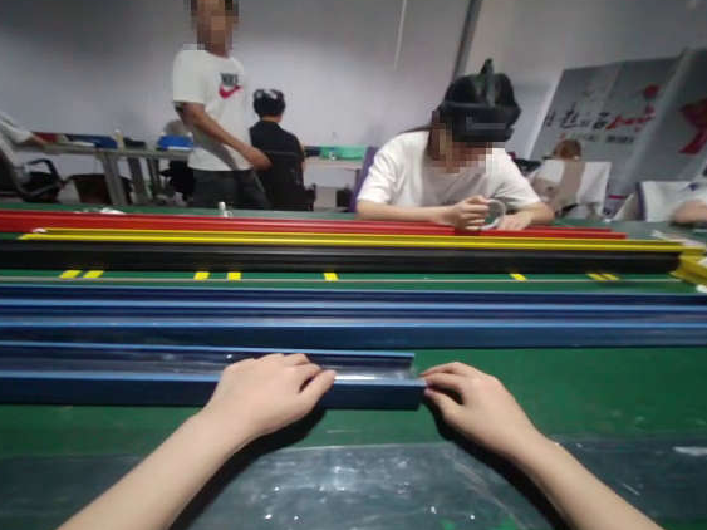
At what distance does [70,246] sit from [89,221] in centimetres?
15.7

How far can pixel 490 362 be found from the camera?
18.84 inches

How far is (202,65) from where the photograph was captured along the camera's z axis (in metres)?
1.959

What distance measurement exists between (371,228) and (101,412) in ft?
2.468

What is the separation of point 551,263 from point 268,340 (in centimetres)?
71.6

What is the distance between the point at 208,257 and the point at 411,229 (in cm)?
47.9

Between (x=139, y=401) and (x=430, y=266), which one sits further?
(x=430, y=266)

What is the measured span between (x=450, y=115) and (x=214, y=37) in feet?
4.520

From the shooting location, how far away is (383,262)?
31.70 inches

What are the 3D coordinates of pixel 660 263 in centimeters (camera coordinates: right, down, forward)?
(76.0, -0.1, 101.6)

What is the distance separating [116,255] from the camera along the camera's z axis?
29.28 inches

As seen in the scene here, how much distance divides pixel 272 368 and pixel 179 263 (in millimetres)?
503

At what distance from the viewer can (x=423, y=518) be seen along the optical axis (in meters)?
0.248

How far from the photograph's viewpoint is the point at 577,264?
92.4 centimetres

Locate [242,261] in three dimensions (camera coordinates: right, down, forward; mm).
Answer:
(-209, -7, 756)

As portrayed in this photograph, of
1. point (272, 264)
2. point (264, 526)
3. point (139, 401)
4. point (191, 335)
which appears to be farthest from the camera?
point (272, 264)

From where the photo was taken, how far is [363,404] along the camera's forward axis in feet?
1.187

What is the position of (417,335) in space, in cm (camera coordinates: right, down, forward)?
(7.9, 11.6, 48.1)

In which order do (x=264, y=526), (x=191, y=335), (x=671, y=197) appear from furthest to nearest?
1. (x=671, y=197)
2. (x=191, y=335)
3. (x=264, y=526)

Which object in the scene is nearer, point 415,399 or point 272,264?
point 415,399

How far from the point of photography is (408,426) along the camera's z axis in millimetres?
346

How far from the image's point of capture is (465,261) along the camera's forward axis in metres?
0.846
